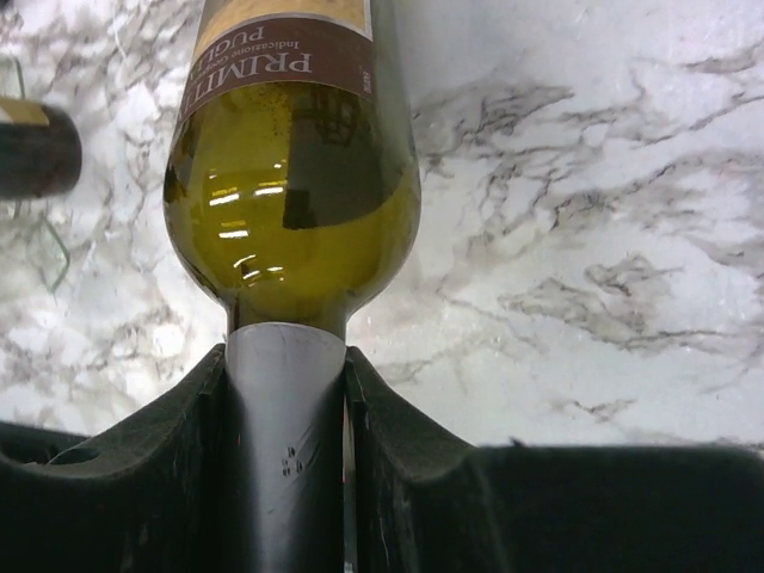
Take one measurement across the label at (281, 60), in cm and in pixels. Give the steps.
Real span: about 5.0 cm
Edges: (195, 60), (373, 60)
Span in the image = 373 - 195 = 178 px
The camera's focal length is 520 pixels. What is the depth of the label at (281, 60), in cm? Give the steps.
Distance from the camera = focal length * real span / span in the image = 520 * 5.0 / 178 = 14.6 cm
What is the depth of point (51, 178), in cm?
38.5
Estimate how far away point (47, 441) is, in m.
0.50
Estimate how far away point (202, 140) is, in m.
0.13
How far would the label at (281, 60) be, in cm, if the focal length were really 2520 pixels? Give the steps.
Distance from the camera = focal length * real span / span in the image = 2520 * 5.0 / 178 = 70.8 cm
